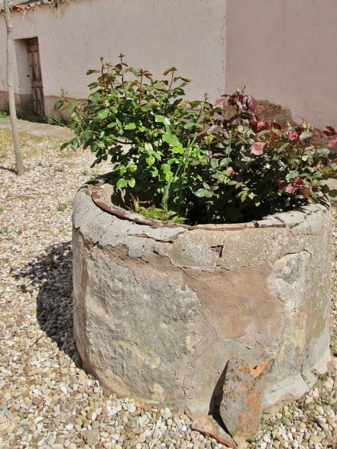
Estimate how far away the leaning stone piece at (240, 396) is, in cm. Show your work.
Edge pixels: (246, 362), (236, 444)
True size ≈ 35.8 cm
Size in pixels = √((246 − 236)² + (444 − 362)²) = 83 px
Focal length ≈ 410 px
Depth = focal length × true size ÷ size in pixels = 410 × 35.8 ÷ 83 = 176.8 cm
